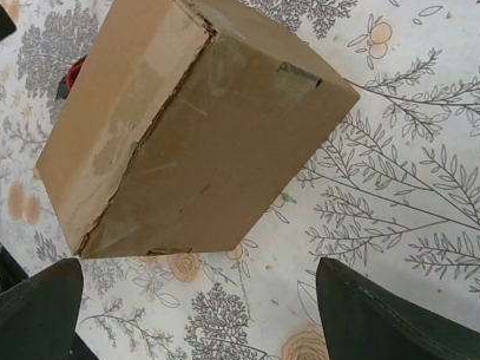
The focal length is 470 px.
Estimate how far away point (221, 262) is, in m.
0.275
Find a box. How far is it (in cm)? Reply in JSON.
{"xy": [198, 105], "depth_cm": 16.5}
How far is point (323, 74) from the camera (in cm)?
19.6
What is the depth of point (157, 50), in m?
0.160
